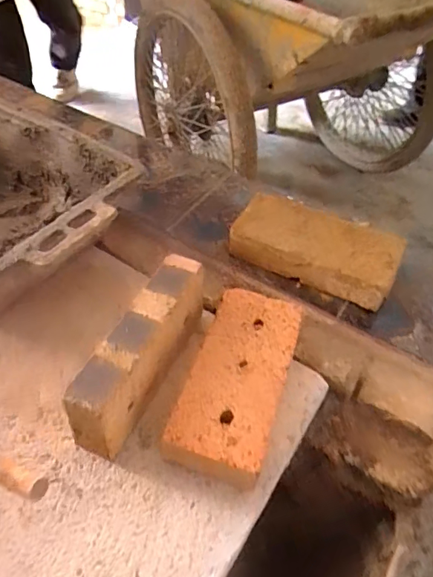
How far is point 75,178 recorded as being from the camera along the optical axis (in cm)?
76.5

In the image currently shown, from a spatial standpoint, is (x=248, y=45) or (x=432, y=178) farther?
(x=432, y=178)

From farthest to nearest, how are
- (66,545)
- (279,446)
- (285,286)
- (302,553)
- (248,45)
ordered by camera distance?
(248,45) → (302,553) → (285,286) → (279,446) → (66,545)

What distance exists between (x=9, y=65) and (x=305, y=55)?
99.5 centimetres

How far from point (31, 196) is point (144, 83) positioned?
0.89m

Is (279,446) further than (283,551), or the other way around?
(283,551)

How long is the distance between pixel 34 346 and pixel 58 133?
344 millimetres

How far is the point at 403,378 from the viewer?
2.061 ft

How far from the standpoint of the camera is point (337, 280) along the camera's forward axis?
2.193 feet

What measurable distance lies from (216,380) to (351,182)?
1463 mm

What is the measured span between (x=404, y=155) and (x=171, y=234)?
1196 mm

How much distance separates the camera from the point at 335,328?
2.199ft

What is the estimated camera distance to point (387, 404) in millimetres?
626

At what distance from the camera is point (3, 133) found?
0.83 metres

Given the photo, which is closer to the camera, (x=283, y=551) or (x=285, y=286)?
(x=285, y=286)

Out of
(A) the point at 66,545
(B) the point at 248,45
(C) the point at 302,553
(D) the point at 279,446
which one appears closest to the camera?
(A) the point at 66,545

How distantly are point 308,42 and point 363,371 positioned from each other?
729 millimetres

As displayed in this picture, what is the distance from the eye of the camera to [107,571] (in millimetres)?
469

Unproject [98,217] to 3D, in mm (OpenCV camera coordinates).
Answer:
(-155, -93, 615)

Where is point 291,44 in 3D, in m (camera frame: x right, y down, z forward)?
(0.168, -0.549, 1.053)

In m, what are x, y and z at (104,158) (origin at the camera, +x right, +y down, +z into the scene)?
(-0.174, -0.202, 0.727)

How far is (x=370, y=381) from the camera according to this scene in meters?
0.64

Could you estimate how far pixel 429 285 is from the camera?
27.60 inches
